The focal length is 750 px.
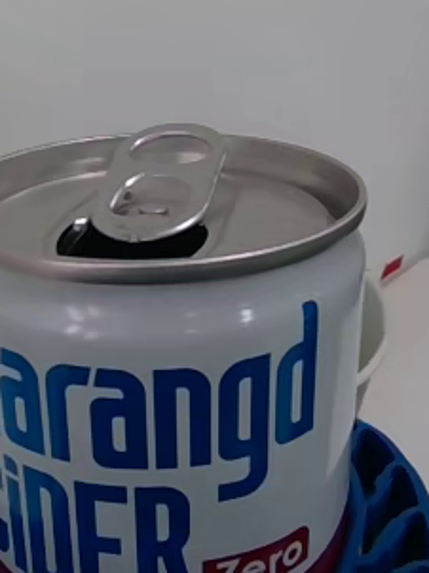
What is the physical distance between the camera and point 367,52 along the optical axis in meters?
0.66

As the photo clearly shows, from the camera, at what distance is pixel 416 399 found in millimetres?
800

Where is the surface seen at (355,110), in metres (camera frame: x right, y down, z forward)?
(0.132, -0.165, 0.690)

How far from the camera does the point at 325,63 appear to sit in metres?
0.63

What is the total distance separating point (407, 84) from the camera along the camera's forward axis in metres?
0.73

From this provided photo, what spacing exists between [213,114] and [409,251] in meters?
0.41

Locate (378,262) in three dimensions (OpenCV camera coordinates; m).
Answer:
(0.183, -0.029, 0.850)

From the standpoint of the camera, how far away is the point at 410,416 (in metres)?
0.78

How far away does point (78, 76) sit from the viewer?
1.501ft

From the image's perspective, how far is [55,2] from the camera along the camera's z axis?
16.59 inches

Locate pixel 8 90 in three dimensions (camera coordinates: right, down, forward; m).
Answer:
(-0.122, -0.116, 0.425)

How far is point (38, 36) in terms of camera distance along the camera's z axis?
0.42 metres

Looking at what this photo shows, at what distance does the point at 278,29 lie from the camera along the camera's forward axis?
1.858 ft
